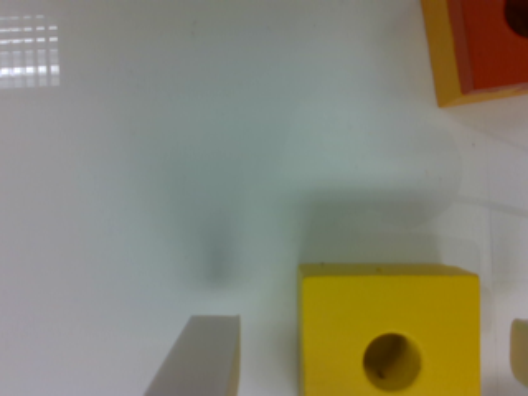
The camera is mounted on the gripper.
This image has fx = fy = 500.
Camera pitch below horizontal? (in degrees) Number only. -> 89
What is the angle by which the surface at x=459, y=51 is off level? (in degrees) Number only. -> 87
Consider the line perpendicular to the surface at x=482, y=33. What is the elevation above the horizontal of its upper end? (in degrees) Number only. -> 89
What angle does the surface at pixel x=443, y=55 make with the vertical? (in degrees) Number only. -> 1
